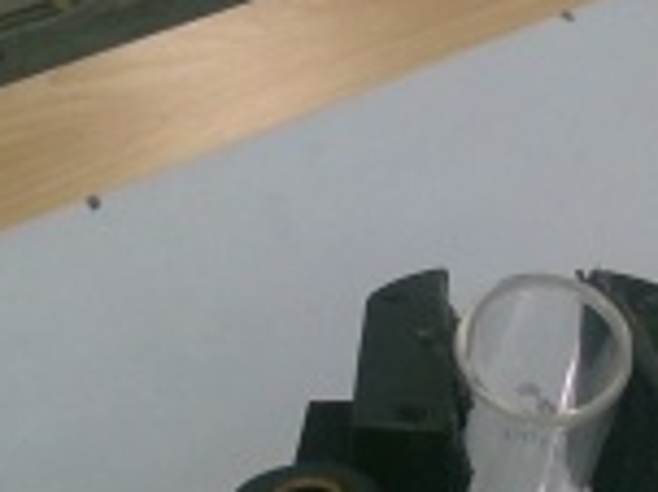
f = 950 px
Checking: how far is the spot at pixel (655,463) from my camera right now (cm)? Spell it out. eight centimetres
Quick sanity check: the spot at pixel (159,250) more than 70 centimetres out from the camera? no
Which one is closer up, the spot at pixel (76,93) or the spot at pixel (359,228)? the spot at pixel (359,228)
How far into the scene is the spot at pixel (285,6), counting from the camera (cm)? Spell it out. forty-four centimetres
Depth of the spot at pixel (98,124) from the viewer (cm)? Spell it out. thirty-nine centimetres
